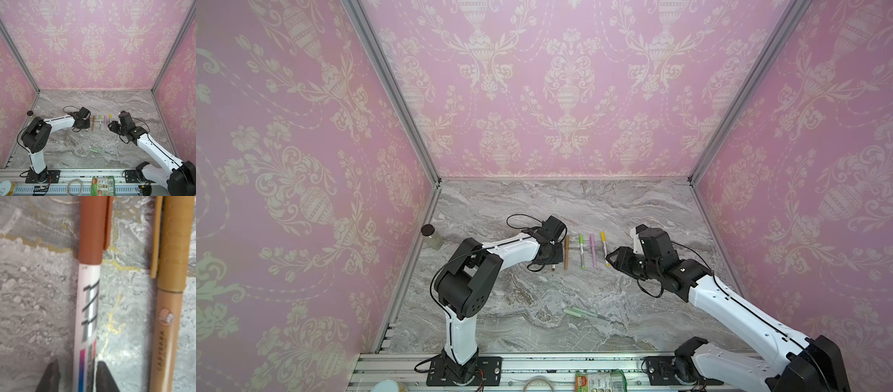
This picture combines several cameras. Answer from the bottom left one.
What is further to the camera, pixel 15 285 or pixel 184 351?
pixel 184 351

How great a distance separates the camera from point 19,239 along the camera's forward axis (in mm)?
82

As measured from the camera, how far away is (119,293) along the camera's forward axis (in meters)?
0.105

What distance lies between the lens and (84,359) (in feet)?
0.322

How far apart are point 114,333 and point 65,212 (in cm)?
6.3

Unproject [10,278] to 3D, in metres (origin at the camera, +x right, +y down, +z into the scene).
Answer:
(-0.040, -0.007, 0.086)

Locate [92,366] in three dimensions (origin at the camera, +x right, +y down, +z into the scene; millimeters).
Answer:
(-4, 31, 101)

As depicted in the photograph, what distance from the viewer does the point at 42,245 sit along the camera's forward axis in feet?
0.283

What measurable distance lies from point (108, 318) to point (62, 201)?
0.059 metres

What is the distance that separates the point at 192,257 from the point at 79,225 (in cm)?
6.7

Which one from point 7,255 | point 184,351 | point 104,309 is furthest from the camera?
point 184,351

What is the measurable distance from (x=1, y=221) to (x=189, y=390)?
13.9cm

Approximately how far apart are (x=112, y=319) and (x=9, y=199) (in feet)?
0.243

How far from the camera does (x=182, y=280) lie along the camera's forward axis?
0.100 m

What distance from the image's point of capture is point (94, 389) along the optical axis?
0.111 m

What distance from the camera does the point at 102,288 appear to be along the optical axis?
0.332 feet

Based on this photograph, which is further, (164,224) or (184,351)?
(184,351)

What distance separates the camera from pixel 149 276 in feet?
0.355

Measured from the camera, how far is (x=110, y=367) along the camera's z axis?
11.4 centimetres

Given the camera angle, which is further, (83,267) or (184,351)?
(184,351)

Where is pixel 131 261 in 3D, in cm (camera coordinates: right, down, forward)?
(1.7, -1.7, 10.3)

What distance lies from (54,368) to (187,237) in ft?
0.278

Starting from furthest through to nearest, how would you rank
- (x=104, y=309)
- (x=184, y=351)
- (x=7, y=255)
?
(x=184, y=351), (x=104, y=309), (x=7, y=255)
